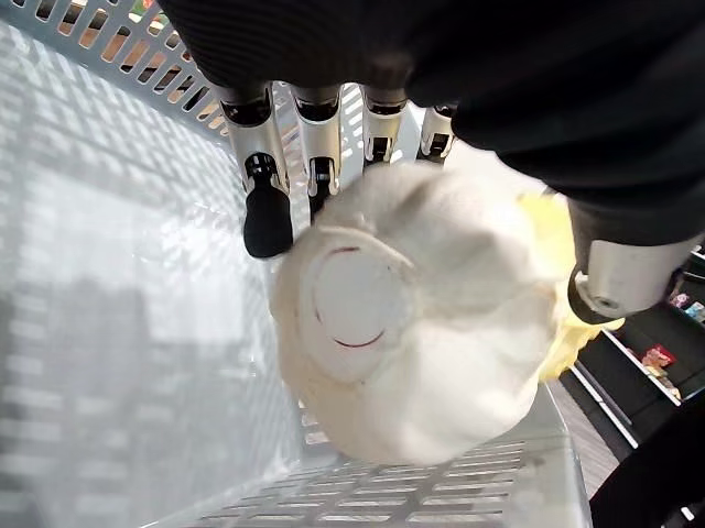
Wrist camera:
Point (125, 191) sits 23.6 cm from the camera.
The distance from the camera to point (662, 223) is 6.6 cm.
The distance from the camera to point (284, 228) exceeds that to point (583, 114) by 6.9 cm.
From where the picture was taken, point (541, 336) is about 9.2 cm away.
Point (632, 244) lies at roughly 7.7 cm from the camera.
